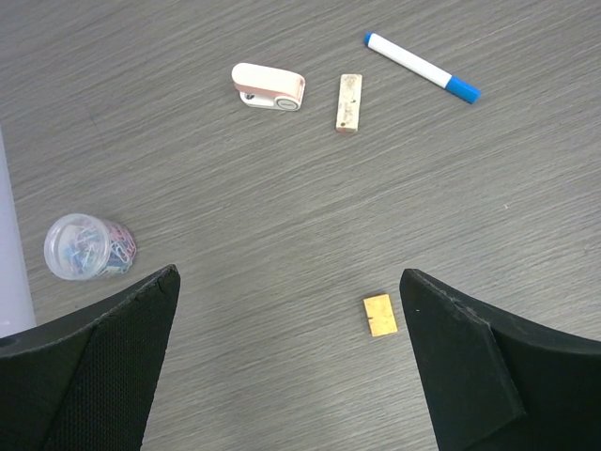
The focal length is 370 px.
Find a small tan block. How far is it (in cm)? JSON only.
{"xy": [378, 307], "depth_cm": 31.1}
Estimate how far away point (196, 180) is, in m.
0.370
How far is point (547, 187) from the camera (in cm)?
31.5
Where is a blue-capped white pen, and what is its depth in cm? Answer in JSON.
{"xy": [377, 42], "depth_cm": 35.1}
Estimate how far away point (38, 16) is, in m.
0.437
